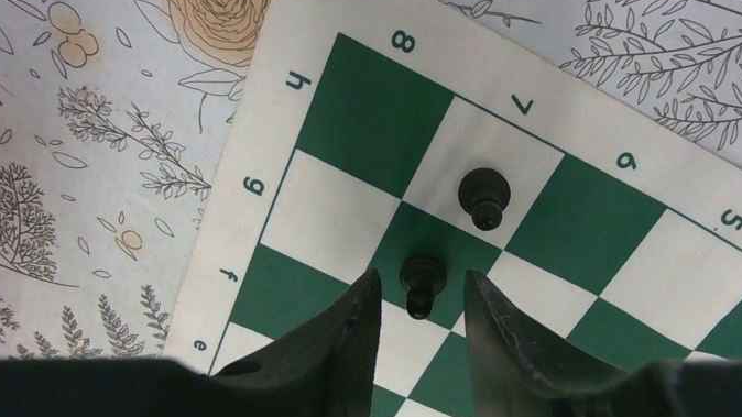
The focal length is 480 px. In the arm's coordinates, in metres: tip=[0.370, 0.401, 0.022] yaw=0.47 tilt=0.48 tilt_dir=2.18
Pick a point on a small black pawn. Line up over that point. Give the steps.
Small black pawn: pixel (484, 186)
Where the gripper would land: (425, 267)
Error right in the image ≈ 0.018 m
Error up in the image ≈ 0.028 m
Image right, in the arm's axes = (cos(yaw), sin(yaw)) = (cos(0.47), sin(0.47)) = (0.892, 0.453)
Image up, in the arm's axes = (-sin(yaw), cos(yaw)) = (-0.453, 0.892)
Move = error right × image right + error up × image up = 0.018 × (0.892, 0.453) + 0.028 × (-0.453, 0.892) = (0.003, 0.033) m
Target = tip + move = (0.370, 0.401) + (0.003, 0.033) = (0.373, 0.434) m
Length of the move = √(0.003² + 0.033²) = 0.033 m
Lined up before the move (within 0.02 m)? 0.033 ≥ 0.02, so no
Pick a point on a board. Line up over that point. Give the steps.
Board: pixel (666, 262)
Where the gripper would land: (425, 267)
Error right in the image ≈ 0.077 m
Error up in the image ≈ 0.001 m
Image right, in the arm's axes = (cos(yaw), sin(yaw)) = (cos(0.47), sin(0.47)) = (0.892, 0.453)
Image up, in the arm's axes = (-sin(yaw), cos(yaw)) = (-0.453, 0.892)
Move = error right × image right + error up × image up = 0.077 × (0.892, 0.453) + 0.001 × (-0.453, 0.892) = (0.068, 0.036) m
Target = tip + move = (0.370, 0.401) + (0.068, 0.036) = (0.438, 0.437) m
Length of the move = √(0.068² + 0.036²) = 0.077 m
Lined up before the move (within 0.02 m)? 0.077 ≥ 0.02, so no
